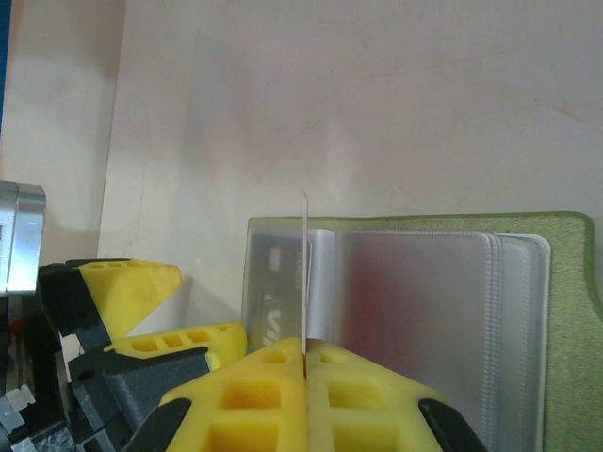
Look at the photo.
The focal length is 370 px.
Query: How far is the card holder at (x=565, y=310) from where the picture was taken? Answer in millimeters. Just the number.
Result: 88
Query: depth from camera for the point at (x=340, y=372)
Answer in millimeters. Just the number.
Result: 74
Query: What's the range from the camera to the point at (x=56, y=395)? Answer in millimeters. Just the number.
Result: 155
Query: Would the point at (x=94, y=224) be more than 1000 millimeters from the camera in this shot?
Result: no
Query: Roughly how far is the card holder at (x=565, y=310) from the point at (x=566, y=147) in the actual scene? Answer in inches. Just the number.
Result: 1.6
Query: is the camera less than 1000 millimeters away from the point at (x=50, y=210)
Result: yes
